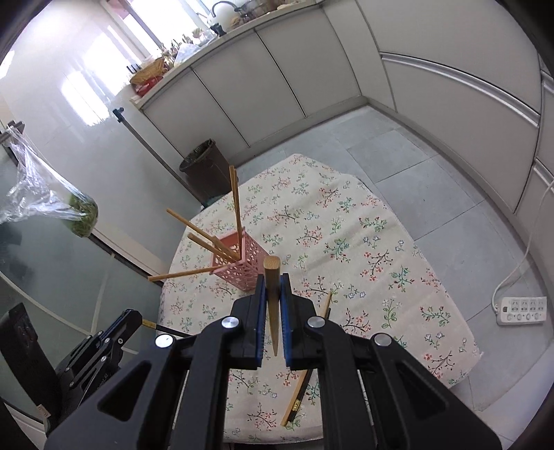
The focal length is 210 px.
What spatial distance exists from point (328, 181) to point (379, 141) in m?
0.624

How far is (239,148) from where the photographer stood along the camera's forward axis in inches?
50.61

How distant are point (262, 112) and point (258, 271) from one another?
1.073 m

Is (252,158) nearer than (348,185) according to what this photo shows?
No

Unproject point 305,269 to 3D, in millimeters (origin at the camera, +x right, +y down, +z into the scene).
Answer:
(59, 74, 381)

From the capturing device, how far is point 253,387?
0.943ft

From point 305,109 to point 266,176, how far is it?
0.809 m

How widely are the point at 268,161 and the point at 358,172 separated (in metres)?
0.588

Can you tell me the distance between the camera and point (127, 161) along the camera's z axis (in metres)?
0.782

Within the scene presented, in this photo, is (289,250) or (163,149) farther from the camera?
(163,149)

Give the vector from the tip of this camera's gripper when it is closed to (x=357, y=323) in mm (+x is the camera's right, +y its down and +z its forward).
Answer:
(126, 107, 152)

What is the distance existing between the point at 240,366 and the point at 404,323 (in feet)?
0.925

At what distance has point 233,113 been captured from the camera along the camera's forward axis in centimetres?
110.6

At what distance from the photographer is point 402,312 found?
0.254m

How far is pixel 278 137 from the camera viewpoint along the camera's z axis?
1.272 m

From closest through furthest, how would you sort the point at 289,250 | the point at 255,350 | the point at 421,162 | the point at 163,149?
the point at 255,350, the point at 289,250, the point at 421,162, the point at 163,149

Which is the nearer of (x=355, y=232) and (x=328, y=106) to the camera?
(x=355, y=232)

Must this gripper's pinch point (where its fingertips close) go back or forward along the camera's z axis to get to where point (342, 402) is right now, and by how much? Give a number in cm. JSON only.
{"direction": "back", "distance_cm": 9.1}

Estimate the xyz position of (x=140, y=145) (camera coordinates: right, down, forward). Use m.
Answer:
(-0.695, -0.435, 0.900)

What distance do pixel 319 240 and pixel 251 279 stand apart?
0.487 feet

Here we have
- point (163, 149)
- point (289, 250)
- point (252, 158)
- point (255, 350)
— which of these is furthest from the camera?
point (252, 158)

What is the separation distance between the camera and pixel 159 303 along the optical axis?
0.591 metres

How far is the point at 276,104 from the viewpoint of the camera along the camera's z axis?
3.606ft

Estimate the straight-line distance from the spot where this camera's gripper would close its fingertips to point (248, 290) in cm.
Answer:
31.3

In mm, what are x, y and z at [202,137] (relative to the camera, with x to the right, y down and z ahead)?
(-440, -569, 1188)

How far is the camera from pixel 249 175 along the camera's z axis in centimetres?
125.2

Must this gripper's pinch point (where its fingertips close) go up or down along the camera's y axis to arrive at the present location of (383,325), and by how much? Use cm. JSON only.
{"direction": "down", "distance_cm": 10.5}
